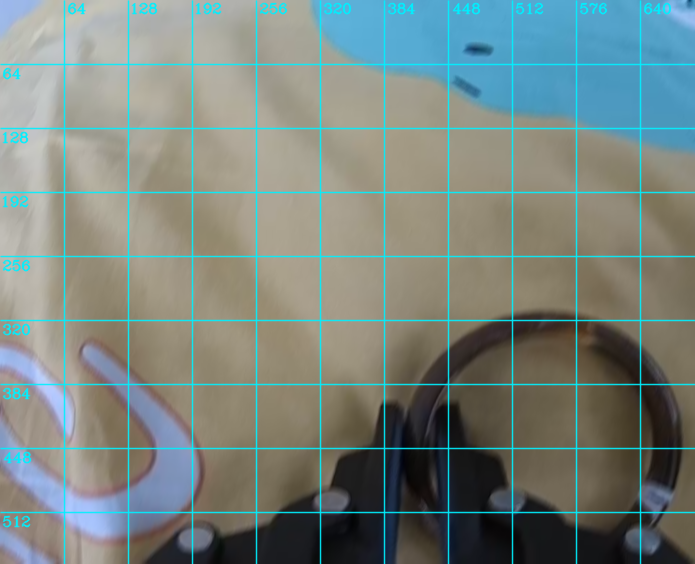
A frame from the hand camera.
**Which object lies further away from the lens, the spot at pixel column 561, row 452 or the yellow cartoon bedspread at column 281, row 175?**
The yellow cartoon bedspread at column 281, row 175.

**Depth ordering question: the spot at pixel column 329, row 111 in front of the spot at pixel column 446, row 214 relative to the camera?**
No.

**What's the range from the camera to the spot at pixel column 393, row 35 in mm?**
193 millimeters.

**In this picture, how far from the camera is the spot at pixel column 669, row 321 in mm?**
109 millimeters.

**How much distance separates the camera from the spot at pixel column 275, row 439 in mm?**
116 millimeters.

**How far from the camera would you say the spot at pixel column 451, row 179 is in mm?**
144 millimeters.

